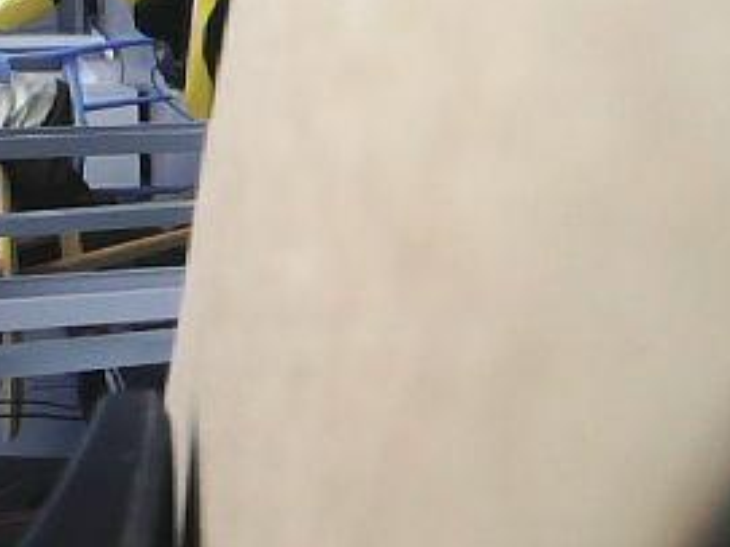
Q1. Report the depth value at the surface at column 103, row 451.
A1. 0.10 m.

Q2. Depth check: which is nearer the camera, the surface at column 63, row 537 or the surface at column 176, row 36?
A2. The surface at column 63, row 537.

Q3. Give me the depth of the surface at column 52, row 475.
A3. 1.67 m.

